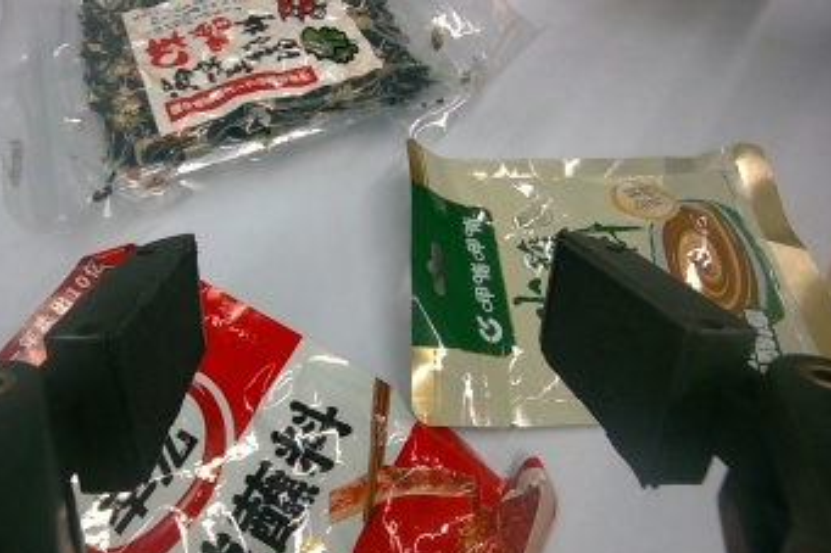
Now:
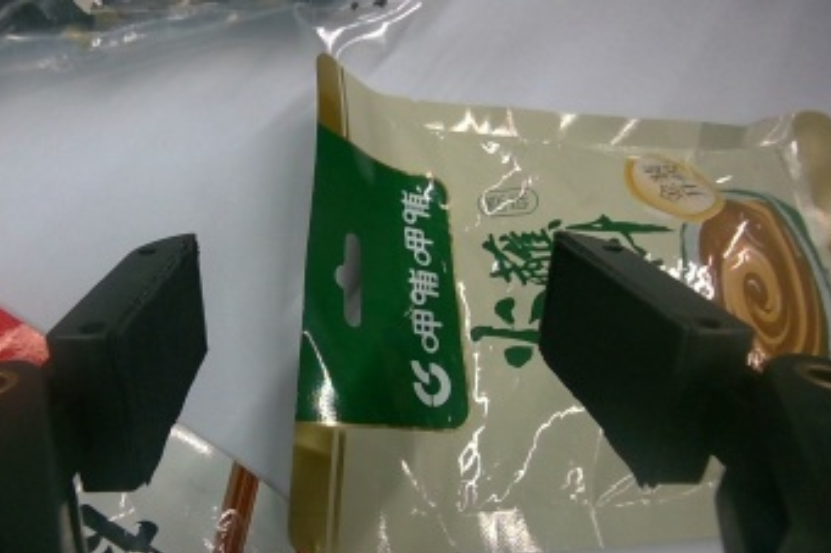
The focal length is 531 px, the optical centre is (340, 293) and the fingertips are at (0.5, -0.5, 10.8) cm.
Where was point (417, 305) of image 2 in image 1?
[477, 284]
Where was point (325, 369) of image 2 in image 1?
[428, 318]
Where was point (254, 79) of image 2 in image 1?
[362, 155]
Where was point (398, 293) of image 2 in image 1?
[465, 277]
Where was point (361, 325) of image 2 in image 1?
[446, 294]
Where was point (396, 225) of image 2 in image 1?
[461, 237]
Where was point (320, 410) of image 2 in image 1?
[428, 341]
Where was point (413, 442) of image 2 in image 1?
[481, 362]
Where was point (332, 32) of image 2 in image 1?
[412, 123]
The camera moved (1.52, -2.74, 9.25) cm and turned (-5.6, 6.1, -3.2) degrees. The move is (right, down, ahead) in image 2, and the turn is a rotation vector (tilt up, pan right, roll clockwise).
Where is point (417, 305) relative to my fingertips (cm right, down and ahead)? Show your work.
Same point in image 1: (477, 284)
Lens distortion: small
Corrected for the turn = (477, 284) rotated by (5.6, -6.1, 3.2) degrees = (420, 239)
Parallax in y = 239 - 305 = -66 px
Pixels from centre = 239 - 293 = -54 px
Depth = (focal length * move down - pixels from centre * move ahead) / parallax = (531 * (-2.74) - (-54) * 9.25) / (-66) = (-1454.94 - (-499.5)) / (-66) = -955.44 / (-66) = 14.5 cm
Right of the camera = (x - centre x) * depth / focal length = (417 - 340) * 14.5 / 531 = 2.1 cm
Down from the camera = (y - centre y) * depth / focal length = (305 - 293) * 14.5 / 531 = 0.3 cm
From the fingertips = (right, down, depth) - fingertips = (2.1, 0.3, 14.5) - (0.5, -0.5, 10.8) = (1.6, 0.8, 3.7) cm
Would the fingertips close on that exact spot? no
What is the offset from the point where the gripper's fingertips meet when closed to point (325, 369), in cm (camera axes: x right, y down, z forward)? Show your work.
Same point in image 1: (428, 318)
Lens distortion: small
Corrected for the turn = (428, 318) rotated by (5.6, -6.1, 3.2) degrees = (371, 269)
Parallax in y = 269 - 369 = -100 px
Pixels from centre = 269 - 293 = -24 px
Depth = (focal length * move down - pixels from centre * move ahead) / parallax = (531 * (-2.74) - (-24) * 9.25) / (-100) = (-1454.94 - (-222)) / (-100) = -1232.94 / (-100) = 12.3 cm
Right of the camera = (x - centre x) * depth / focal length = (325 - 340) * 12.3 / 531 = -0.3 cm
Down from the camera = (y - centre y) * depth / focal length = (369 - 293) * 12.3 / 531 = 1.8 cm
From the fingertips = (right, down, depth) - fingertips = (-0.3, 1.8, 12.3) - (0.5, -0.5, 10.8) = (-0.8, 2.3, 1.5) cm
Would the fingertips close on that exact spot? no
